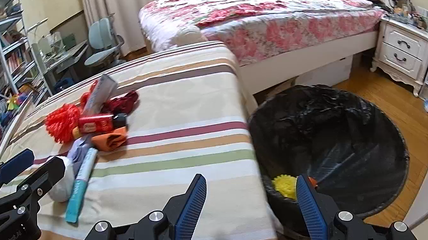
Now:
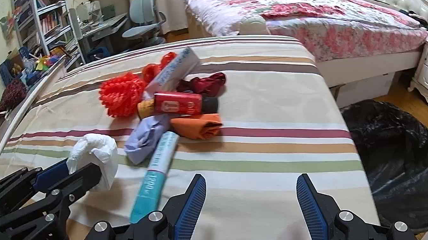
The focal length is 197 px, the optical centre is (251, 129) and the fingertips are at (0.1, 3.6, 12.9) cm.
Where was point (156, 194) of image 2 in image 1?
[79, 197]
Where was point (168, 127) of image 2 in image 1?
[91, 144]
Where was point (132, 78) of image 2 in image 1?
[68, 108]
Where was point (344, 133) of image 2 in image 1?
[237, 124]
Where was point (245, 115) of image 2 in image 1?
[148, 124]
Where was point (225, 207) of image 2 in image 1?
[120, 202]
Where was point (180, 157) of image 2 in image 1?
[97, 167]
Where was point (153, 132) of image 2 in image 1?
[80, 150]
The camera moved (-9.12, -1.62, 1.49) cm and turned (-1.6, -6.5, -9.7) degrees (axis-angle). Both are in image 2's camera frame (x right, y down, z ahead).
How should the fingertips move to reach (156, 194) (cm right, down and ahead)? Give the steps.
Same point in image 1: (79, 197)
Lens distortion: too large to triangulate
Depth by eye ≈ 13.9 cm
Right of the camera ≈ -7.7 cm
Down from the camera ≈ 5.3 cm
Offset = (right, down, depth) − fingertips = (-7.7, 5.3, 13.9) − (0.1, 3.6, 12.9) = (-7.8, 1.7, 1.0) cm
Would closing now pinch that exact spot? no
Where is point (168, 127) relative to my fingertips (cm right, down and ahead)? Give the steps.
Same point in image 1: (91, 144)
Lens distortion: too large to triangulate
Depth by eye ≈ 19.1 cm
Right of the camera ≈ -8.7 cm
Down from the camera ≈ -0.2 cm
Offset = (right, down, depth) − fingertips = (-8.7, -0.2, 19.1) − (0.1, 3.6, 12.9) = (-8.8, -3.8, 6.2) cm
Would closing now pinch that exact spot? no
